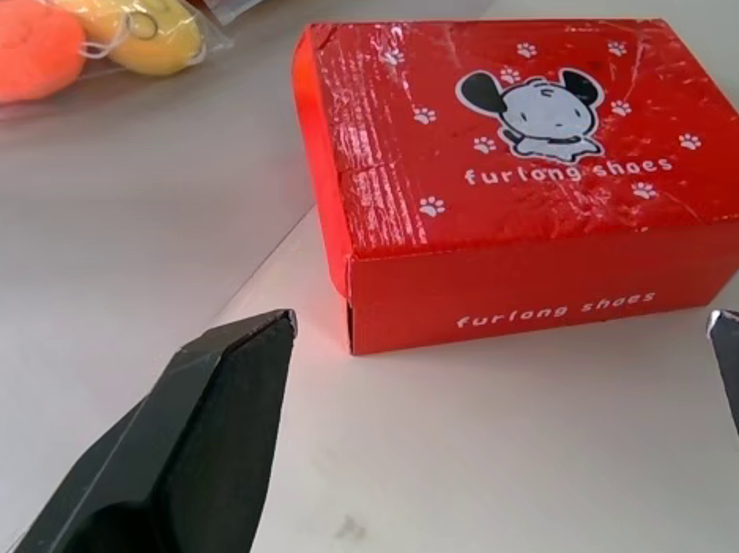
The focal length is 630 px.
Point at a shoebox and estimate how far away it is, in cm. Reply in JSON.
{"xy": [522, 175], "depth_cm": 24.7}
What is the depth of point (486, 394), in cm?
27.0
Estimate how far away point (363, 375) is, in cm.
26.9
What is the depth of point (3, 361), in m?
0.251
